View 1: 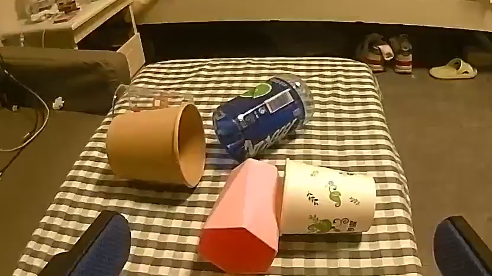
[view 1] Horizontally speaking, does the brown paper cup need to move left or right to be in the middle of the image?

Right

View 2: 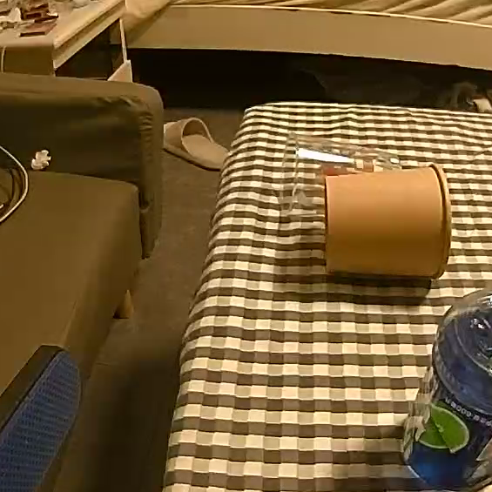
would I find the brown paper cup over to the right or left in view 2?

Right

